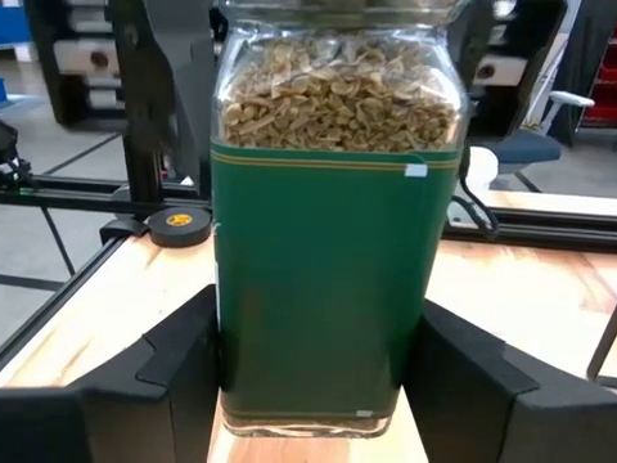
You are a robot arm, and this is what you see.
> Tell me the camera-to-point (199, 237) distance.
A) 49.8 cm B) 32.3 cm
A)
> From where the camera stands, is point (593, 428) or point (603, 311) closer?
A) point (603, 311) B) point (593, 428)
B)
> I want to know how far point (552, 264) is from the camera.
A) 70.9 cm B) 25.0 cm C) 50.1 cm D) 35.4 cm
C)
